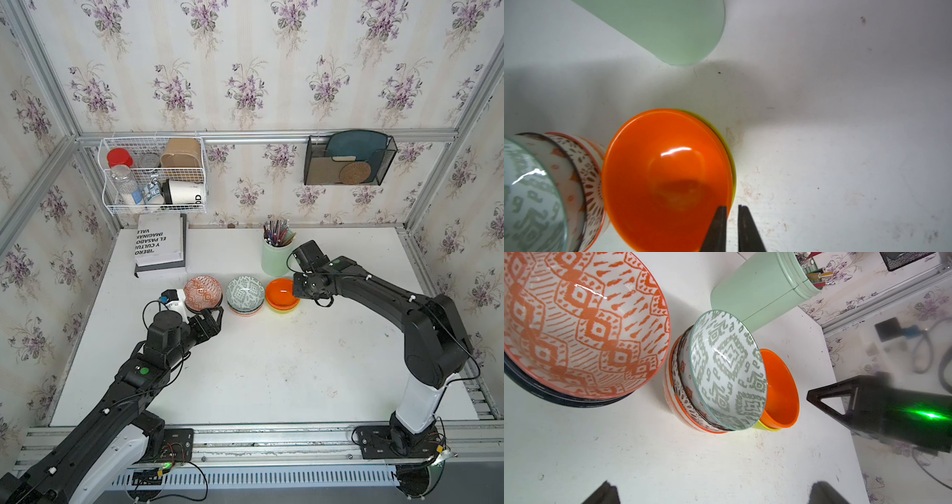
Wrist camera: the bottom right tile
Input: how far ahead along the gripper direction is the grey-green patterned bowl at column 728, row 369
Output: 19.8 centimetres
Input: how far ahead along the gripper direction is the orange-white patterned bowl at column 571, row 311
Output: 12.6 centimetres
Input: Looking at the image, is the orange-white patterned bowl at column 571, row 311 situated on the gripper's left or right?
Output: left
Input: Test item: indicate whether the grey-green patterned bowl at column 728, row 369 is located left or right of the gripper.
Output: right
